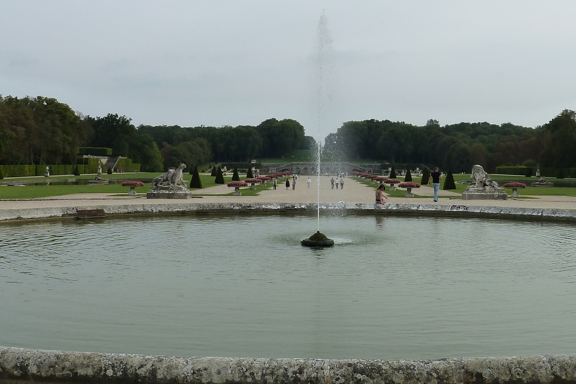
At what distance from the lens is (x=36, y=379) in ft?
18.0

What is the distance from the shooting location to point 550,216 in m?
20.2

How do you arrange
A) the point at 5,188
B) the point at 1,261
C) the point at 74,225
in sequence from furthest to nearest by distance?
the point at 5,188 > the point at 74,225 > the point at 1,261

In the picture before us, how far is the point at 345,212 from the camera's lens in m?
22.5

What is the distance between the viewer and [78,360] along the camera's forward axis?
5450 mm

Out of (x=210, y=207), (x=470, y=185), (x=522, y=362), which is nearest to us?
(x=522, y=362)

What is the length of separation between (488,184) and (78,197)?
19.4 m

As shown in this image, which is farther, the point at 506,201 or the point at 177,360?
the point at 506,201

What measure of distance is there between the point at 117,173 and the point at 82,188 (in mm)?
39644

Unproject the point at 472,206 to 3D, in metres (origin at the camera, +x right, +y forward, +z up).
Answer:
(6.30, 22.00, -0.50)

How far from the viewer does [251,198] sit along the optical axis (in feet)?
92.9

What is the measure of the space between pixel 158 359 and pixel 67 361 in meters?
0.76

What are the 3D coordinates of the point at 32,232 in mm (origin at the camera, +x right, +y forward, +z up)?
(-6518, 16954, -1035)

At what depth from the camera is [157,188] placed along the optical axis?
30.3 meters

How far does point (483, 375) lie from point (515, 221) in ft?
52.0

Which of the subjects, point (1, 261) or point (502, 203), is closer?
point (1, 261)

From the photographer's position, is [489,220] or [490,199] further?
[490,199]

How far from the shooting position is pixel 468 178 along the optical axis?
61740 millimetres

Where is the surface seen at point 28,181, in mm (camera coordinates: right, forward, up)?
(-22458, 57449, 923)

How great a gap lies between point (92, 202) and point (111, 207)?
5470 mm

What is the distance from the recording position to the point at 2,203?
87.3ft

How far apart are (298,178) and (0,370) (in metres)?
65.1

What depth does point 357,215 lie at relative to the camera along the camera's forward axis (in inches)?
871
